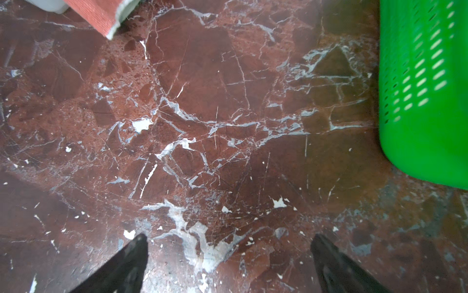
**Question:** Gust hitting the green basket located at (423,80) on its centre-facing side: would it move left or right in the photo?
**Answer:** Right.

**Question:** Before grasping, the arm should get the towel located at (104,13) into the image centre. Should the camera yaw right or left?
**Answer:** Left.

